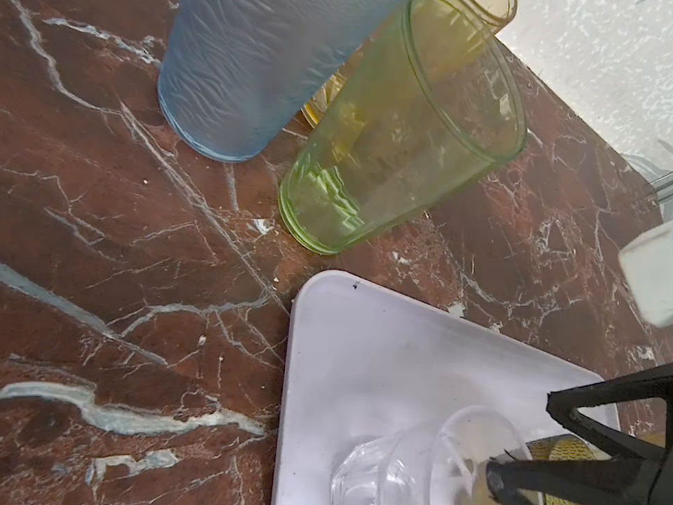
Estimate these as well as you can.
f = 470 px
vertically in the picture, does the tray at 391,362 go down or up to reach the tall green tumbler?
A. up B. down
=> A. up
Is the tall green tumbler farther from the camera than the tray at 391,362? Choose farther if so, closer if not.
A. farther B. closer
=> B. closer
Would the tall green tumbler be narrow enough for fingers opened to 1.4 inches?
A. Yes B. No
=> B. No
